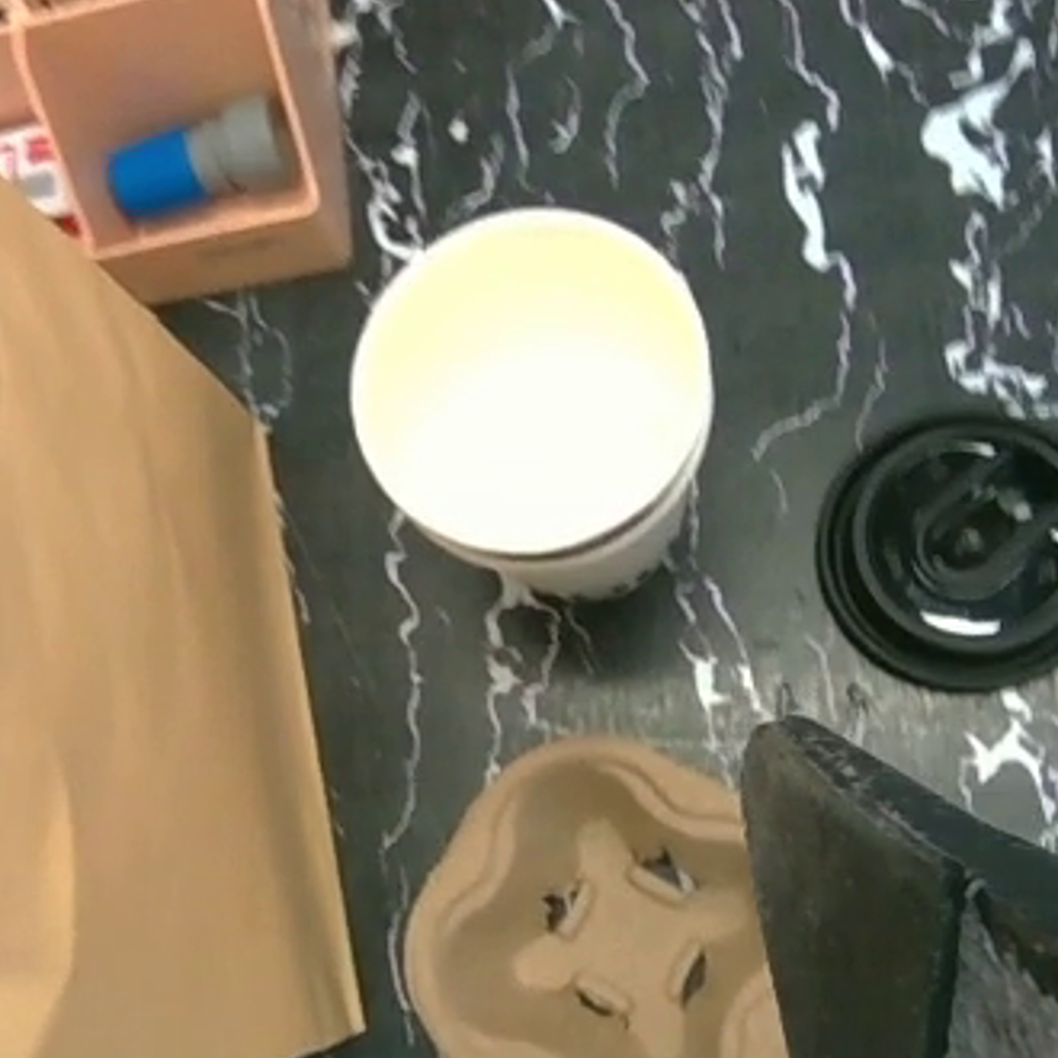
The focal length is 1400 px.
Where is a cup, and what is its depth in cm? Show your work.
Position in the image: (530, 383)
Opposite edges: (462, 558), (613, 226)
Size in the image = √((613 - 462)² + (558 - 226)²) = 365 px
Actual size ≈ 9.2 cm
Distance from the camera = focal length · actual size / size in the image = 1400 · 9.2 / 365 = 35.3 cm
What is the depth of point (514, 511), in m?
0.335
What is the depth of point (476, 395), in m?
0.345
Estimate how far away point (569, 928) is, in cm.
42.7
